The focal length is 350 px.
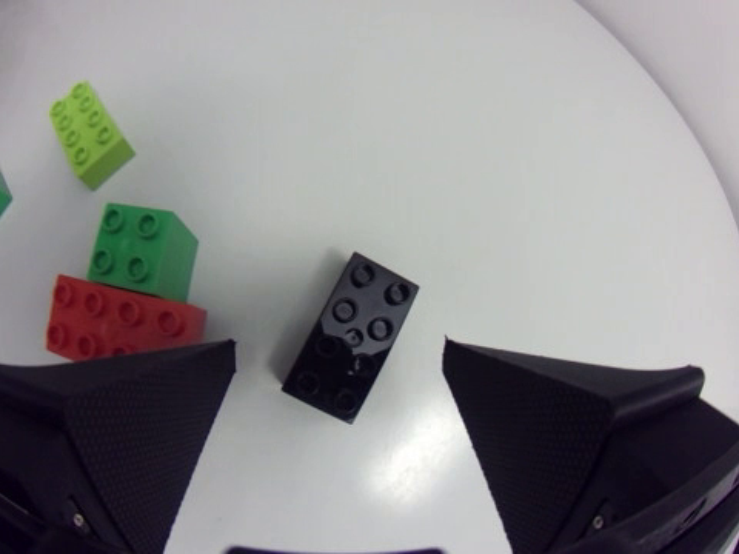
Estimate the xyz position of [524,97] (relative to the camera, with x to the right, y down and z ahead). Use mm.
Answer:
(113, -125, 209)

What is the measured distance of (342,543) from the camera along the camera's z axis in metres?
0.135

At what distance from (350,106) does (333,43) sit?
5.4 cm

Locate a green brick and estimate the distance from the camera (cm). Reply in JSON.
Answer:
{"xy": [143, 248], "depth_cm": 10.5}

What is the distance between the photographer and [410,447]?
15.1 cm

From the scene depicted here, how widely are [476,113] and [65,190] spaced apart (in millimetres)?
247

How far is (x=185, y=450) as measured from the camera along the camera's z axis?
0.075m

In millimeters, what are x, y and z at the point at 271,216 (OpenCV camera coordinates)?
(-45, -28, 156)

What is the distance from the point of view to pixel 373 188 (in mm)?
169

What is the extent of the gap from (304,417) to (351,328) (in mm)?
48

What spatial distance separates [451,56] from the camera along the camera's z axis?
0.201 m

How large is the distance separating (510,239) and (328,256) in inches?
3.91

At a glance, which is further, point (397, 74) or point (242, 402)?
point (397, 74)

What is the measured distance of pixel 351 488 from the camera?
0.142 metres

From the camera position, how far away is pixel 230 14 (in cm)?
17.4

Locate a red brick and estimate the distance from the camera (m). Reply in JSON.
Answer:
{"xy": [123, 314], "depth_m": 0.099}

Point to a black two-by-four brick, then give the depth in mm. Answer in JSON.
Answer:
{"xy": [353, 337], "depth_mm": 135}

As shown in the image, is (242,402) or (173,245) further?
(242,402)

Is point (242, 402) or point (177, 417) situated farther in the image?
point (242, 402)

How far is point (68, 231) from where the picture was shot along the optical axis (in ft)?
0.430
